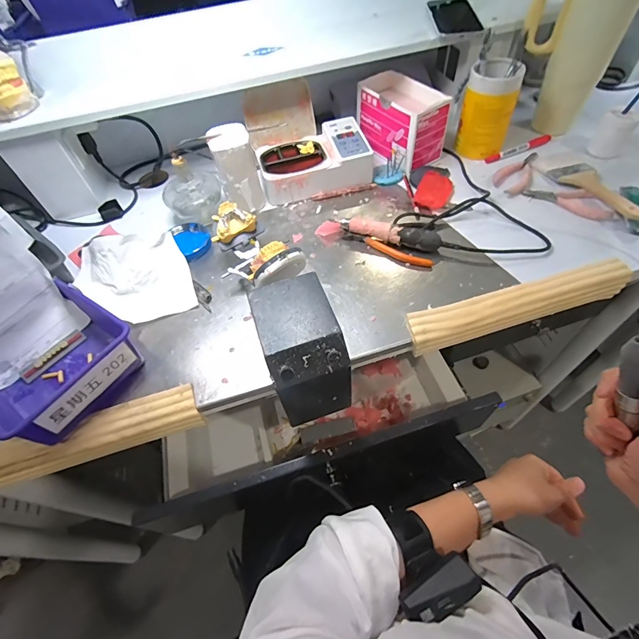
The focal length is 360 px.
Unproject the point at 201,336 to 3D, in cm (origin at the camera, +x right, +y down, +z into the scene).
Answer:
(-15.6, 2.3, 47.7)

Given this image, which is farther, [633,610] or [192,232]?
[633,610]

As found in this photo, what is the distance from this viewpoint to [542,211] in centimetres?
55.9

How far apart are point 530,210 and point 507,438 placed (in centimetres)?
82.0

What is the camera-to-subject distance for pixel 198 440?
56.0 centimetres

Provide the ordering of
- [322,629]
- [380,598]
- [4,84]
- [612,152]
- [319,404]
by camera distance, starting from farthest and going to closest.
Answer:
[612,152] → [4,84] → [319,404] → [380,598] → [322,629]

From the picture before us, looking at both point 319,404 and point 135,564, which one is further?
point 135,564

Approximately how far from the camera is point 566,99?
0.62 m

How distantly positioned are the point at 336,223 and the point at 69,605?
56.50 inches

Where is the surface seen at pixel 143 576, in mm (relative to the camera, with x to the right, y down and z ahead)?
(-501, 732, 1025)

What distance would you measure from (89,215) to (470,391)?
935 millimetres

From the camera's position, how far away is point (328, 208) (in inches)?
23.87

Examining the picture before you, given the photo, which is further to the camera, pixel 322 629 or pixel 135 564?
pixel 135 564

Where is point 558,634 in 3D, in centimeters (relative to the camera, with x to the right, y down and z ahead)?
(19.4, 25.6, 29.2)

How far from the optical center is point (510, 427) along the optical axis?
3.678 ft

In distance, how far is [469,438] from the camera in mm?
1122

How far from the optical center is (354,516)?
0.38 meters

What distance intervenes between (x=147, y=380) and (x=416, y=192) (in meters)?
0.50

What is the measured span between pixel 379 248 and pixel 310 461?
1.041 feet

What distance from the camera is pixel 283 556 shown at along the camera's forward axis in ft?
1.43

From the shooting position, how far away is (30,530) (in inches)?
27.60

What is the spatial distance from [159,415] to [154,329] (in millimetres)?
132

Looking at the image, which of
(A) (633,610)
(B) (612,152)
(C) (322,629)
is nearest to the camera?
(C) (322,629)
